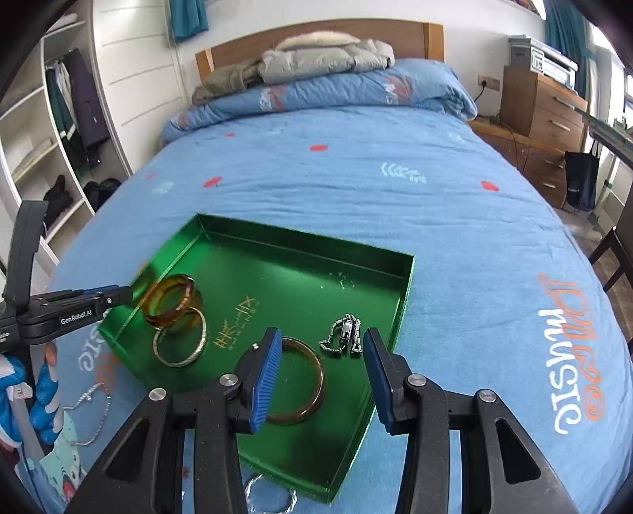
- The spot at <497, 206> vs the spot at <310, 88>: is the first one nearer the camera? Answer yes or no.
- Yes
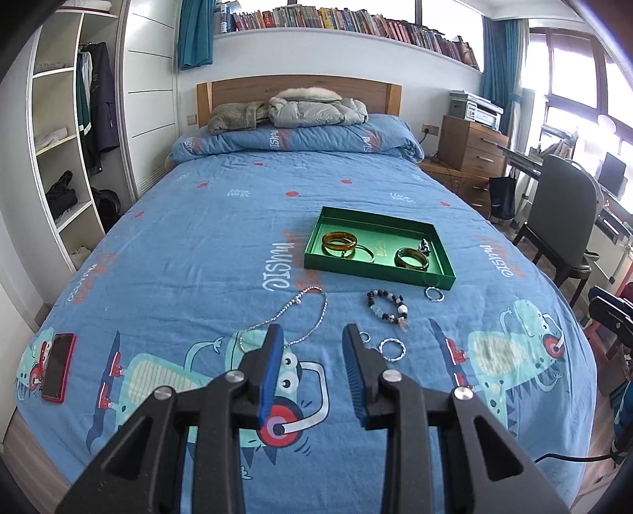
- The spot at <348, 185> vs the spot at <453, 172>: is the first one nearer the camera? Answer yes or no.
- Yes
